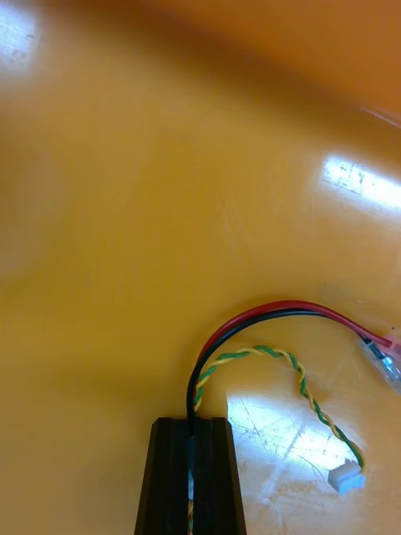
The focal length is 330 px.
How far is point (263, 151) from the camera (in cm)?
7.8
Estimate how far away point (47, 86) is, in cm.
7.3
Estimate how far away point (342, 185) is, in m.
0.081
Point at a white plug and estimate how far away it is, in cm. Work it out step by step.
Pixel: (346, 478)
Opposite edges: (332, 487), (360, 469)
Size in the image = sqrt((360 - 332)^2 + (487 - 469)^2) = 33 px
Physical size: about 1.1 cm
Distance from the camera = focal length * physical size / size in the image = 330 * 1.1 / 33 = 11.0 cm
